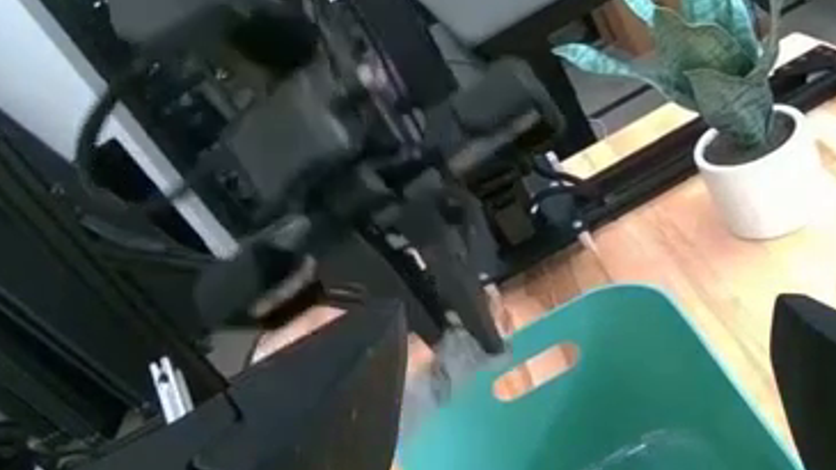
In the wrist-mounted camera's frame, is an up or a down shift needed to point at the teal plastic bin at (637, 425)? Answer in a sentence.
Pointing the TCP at the teal plastic bin means moving it in the image down.

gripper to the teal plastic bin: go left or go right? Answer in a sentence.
Relative to my fingers, the teal plastic bin is on my right.

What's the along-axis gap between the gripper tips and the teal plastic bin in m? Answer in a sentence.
In the gripper's forward direction, the gap from the tips to the teal plastic bin measures 0.312 m.

